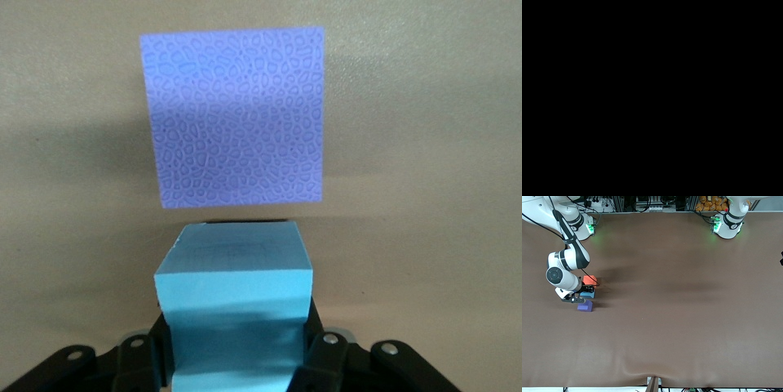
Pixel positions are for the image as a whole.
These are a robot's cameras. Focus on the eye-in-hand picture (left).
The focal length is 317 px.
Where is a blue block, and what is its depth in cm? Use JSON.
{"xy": [235, 306], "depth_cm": 12.8}
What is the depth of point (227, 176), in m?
0.175
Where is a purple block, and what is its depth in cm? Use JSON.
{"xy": [236, 119], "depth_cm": 16.5}
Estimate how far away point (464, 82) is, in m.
0.162
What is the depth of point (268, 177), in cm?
17.5
